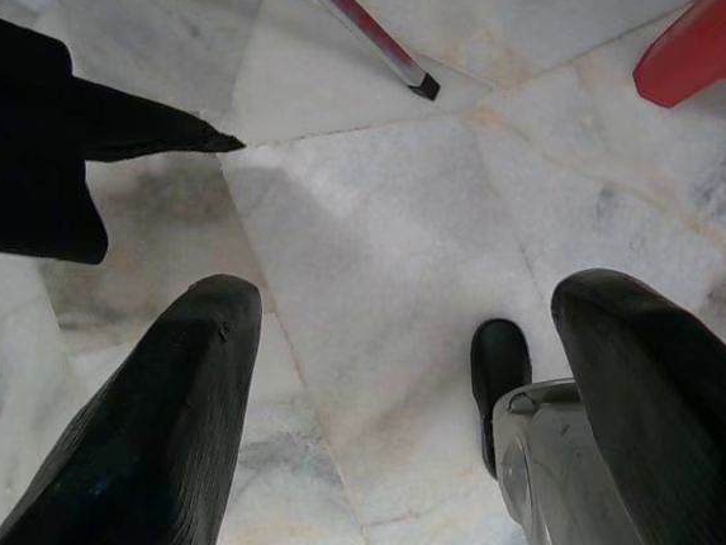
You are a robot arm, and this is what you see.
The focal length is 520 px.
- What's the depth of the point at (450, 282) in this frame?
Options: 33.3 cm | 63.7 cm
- 63.7 cm
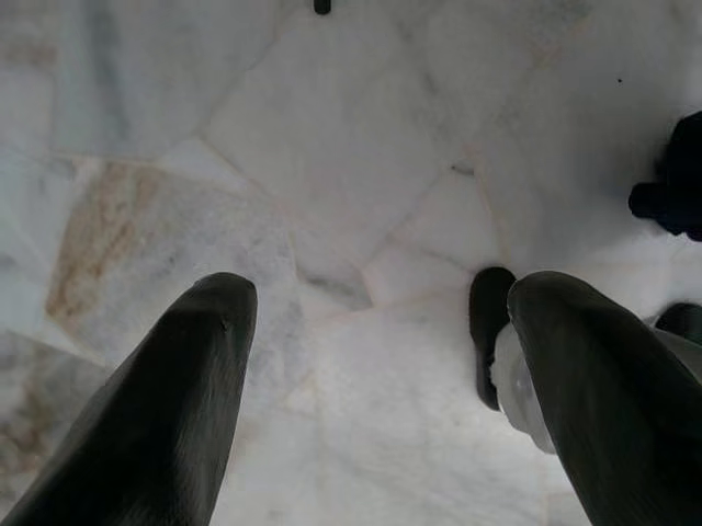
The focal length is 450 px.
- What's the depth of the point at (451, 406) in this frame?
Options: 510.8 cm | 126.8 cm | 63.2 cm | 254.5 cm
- 63.2 cm
